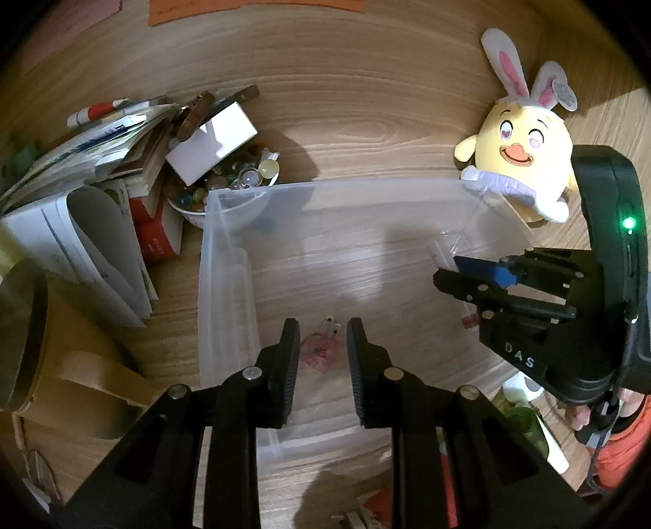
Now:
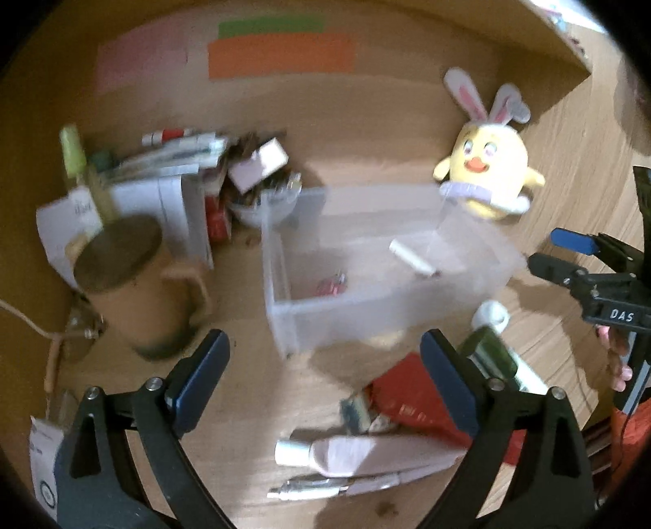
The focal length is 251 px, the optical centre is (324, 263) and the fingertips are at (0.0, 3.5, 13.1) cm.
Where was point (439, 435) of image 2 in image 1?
out of view
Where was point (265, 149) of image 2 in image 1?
[220, 121]
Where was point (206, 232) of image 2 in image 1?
[139, 252]
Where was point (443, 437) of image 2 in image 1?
out of view
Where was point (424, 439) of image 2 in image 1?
out of view
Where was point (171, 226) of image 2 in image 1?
[76, 264]
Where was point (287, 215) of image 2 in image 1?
[254, 217]
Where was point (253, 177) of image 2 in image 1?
[203, 161]
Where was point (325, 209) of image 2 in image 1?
[312, 203]
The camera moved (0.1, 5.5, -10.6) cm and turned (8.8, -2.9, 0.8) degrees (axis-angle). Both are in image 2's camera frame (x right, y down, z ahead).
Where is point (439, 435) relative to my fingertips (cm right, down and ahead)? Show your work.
In image 1: out of view, so can't triangulate
Estimated depth ≈ 12.6 cm
Right of the camera ≈ 7.7 cm
Down from the camera ≈ 11.6 cm
From the fingertips = (right, down, depth) - fingertips = (7.7, 11.6, 12.6) - (0.0, 3.5, 13.1) = (7.7, 8.1, -0.5) cm
Between the fingers? no
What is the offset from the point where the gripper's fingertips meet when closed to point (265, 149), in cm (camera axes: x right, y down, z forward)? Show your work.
In image 1: (220, 121)
Lens distortion: too large to triangulate
Estimated depth ≈ 28.3 cm
Right of the camera ≈ -7.4 cm
Down from the camera ≈ -14.1 cm
From the fingertips = (right, down, depth) - fingertips = (-7.4, -14.1, 28.3) - (0.0, 3.5, 13.1) = (-7.4, -17.6, 15.2) cm
Between the fingers? no
